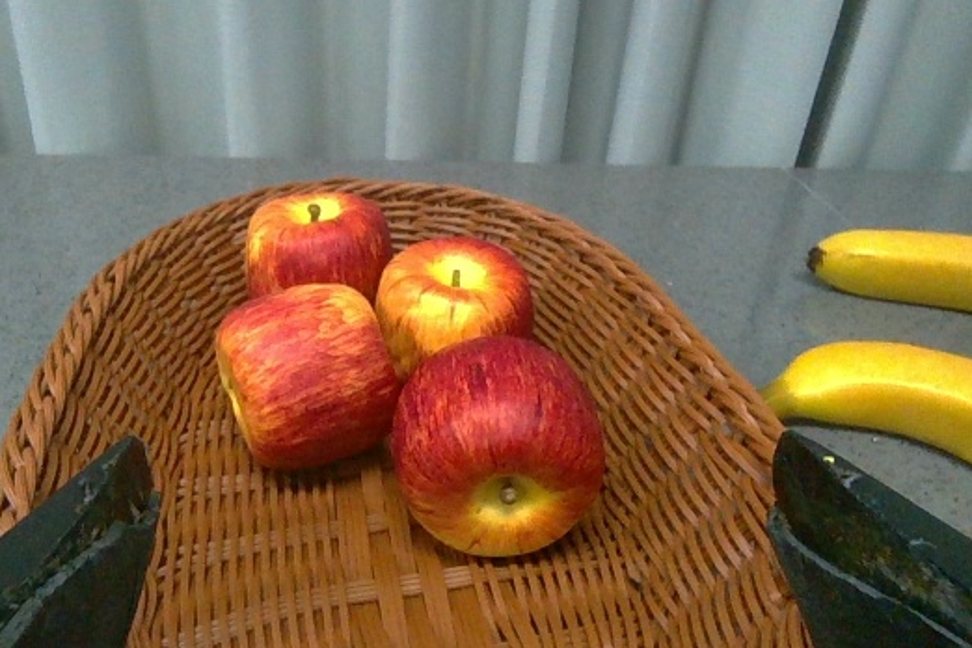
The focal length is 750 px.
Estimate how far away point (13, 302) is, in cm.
42.1
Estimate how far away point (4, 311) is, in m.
0.41
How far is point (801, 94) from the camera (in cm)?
58.9
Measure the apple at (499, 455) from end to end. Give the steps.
True span ≈ 7.0 cm
Opposite edges: (471, 342), (524, 551)
Span in the image = √((524 − 471)² + (551 − 342)²) = 216 px
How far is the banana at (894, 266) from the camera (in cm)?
42.5
